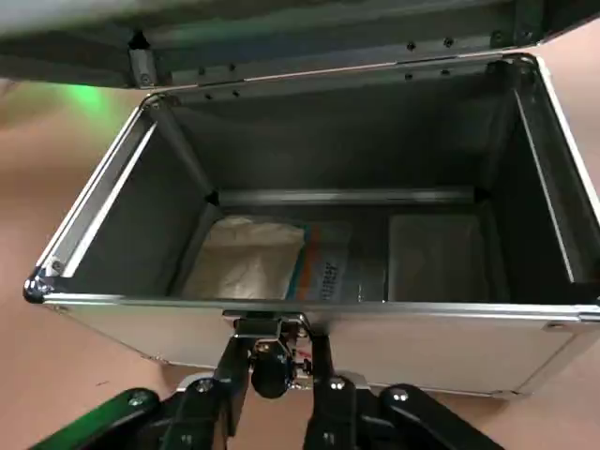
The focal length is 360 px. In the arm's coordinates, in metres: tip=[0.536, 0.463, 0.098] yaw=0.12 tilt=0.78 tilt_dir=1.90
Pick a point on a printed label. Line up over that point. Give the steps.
Printed label: at (329, 279)
Spot straight below the gripper: (281, 353)
Offset right in the picture ≈ 0.012 m
Offset up in the picture ≈ 0.082 m
Picture right, in the arm's axes = (cos(yaw), sin(yaw)) = (cos(0.12), sin(0.12)) = (0.993, 0.120)
Picture up, in the arm's axes = (-sin(yaw), cos(yaw)) = (-0.120, 0.993)
Move = offset right × picture right + offset up × picture up = 0.012 × (0.993, 0.120) + 0.082 × (-0.120, 0.993) = (0.002, 0.083) m
Target = tip + move = (0.536, 0.463) + (0.002, 0.083) = (0.538, 0.546) m
Distance to move = √(0.002² + 0.083²) = 0.083 m
Lined up already (within 0.02 m)? 0.083 ≥ 0.02, so no
